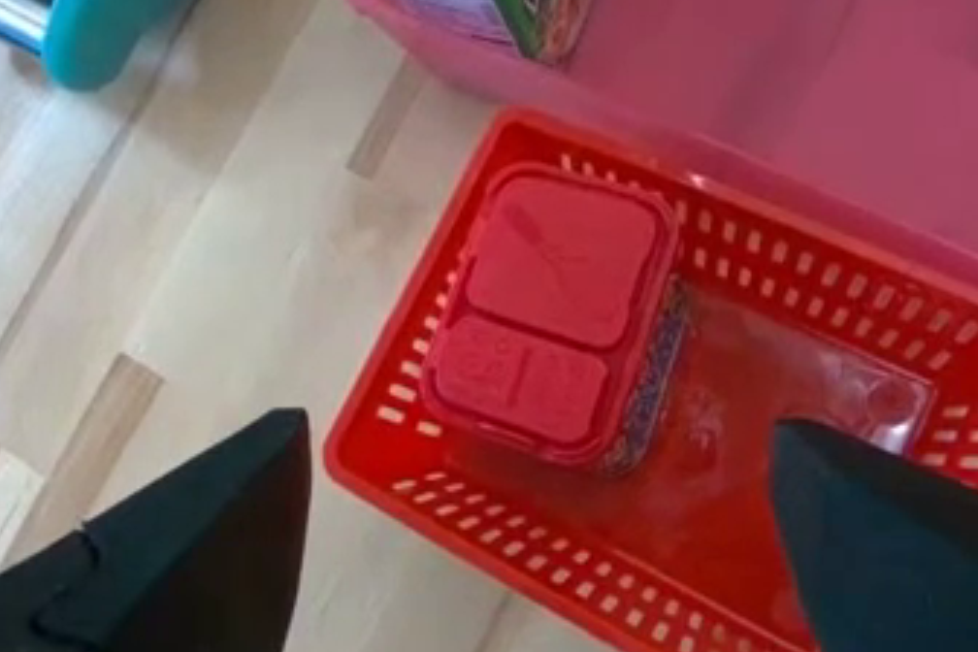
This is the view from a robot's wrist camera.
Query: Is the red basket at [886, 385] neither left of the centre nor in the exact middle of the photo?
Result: yes
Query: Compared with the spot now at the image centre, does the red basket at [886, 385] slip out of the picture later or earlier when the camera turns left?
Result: earlier
